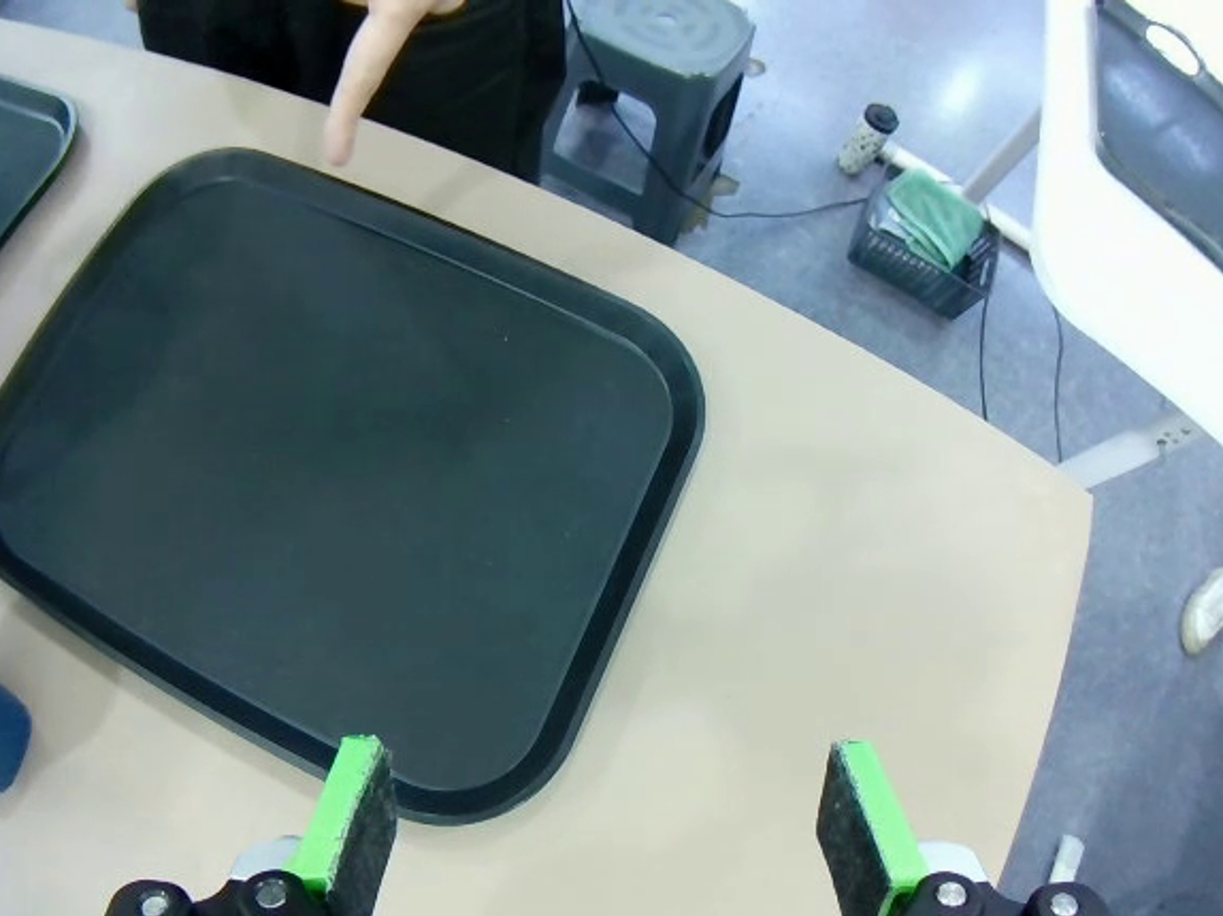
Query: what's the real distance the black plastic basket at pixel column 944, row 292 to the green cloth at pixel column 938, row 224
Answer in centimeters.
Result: 14.5
